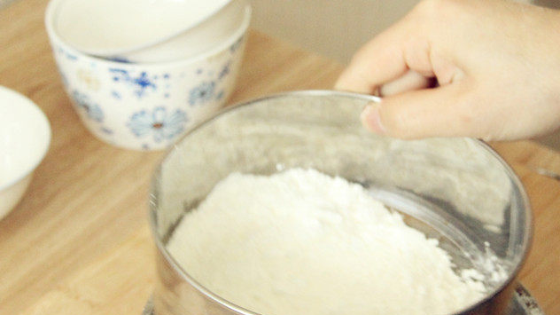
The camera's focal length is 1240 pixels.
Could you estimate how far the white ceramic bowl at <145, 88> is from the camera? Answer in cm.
70.1
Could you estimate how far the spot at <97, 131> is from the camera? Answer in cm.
73.5
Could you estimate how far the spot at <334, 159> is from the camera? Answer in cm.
64.1
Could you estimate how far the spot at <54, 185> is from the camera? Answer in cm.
70.7
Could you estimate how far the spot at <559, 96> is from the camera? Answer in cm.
57.2
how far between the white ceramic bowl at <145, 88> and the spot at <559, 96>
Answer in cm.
24.9
